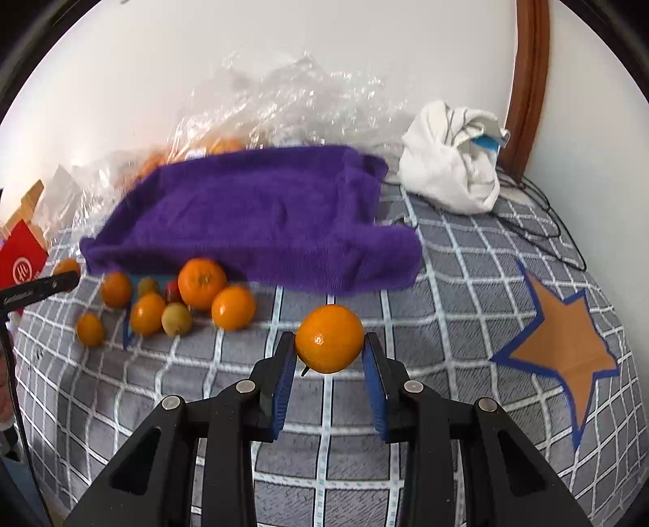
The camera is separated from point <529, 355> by 0.145 m.
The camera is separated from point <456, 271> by 0.204 m.
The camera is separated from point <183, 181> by 0.328 m.
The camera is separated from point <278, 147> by 0.314 m.
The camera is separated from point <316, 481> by 0.108 m.
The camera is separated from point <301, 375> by 0.156 m.
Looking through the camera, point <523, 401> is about 0.123 m away.
